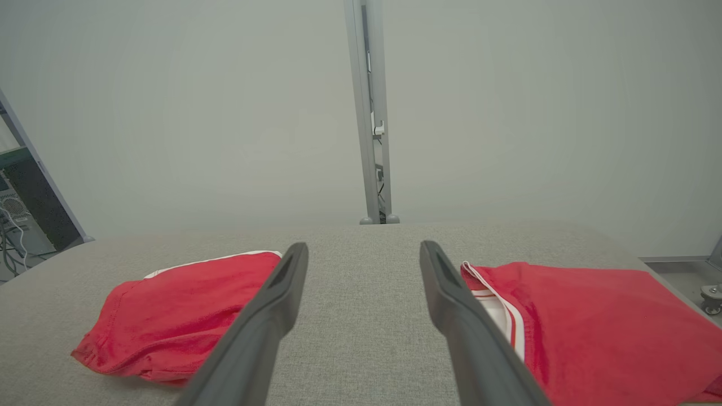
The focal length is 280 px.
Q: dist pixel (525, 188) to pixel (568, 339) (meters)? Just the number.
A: 0.603
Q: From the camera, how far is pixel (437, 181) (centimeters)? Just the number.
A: 74.9
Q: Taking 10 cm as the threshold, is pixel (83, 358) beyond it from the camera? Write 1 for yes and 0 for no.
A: 1
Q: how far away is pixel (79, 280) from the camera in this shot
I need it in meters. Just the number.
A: 0.430
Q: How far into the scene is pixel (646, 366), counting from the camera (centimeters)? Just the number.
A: 20.2
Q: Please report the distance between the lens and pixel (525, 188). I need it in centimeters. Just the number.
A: 72.6
